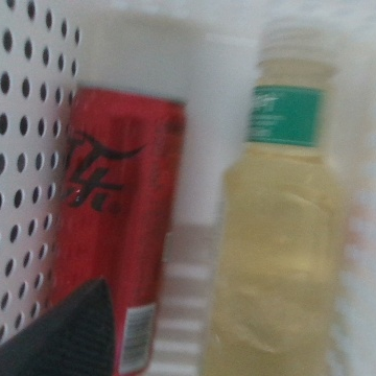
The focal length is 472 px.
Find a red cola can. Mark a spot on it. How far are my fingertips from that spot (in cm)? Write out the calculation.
Where the fingertips would meet: pixel (266, 304), depth ~ 11.9 cm
Red cola can: pixel (116, 223), depth ~ 23.0 cm
Forward = object depth - fingertip depth = 23.0 - 11.9 = 11.1 cm
Right of the fingertips ~ -6.9 cm
Down from the fingertips ~ -1.2 cm
Total distance = sqrt(forward**2 + right**2 + down**2) = sqrt(11.1**2 + (-6.9)**2 + (-1.2)**2) = 13.1 cm
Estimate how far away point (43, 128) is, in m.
0.223
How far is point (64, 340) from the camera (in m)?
0.088
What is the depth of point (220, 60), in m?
0.260
